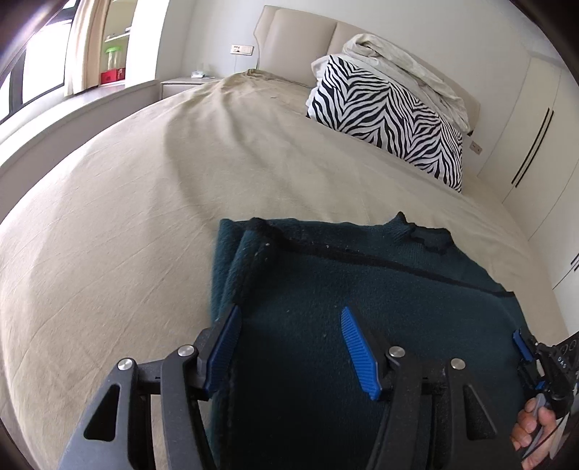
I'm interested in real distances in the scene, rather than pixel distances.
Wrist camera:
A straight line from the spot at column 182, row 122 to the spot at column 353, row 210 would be 33 cm long.
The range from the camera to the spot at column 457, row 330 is 16 cm.
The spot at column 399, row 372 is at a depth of 6 cm.
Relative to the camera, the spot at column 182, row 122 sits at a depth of 31 cm.
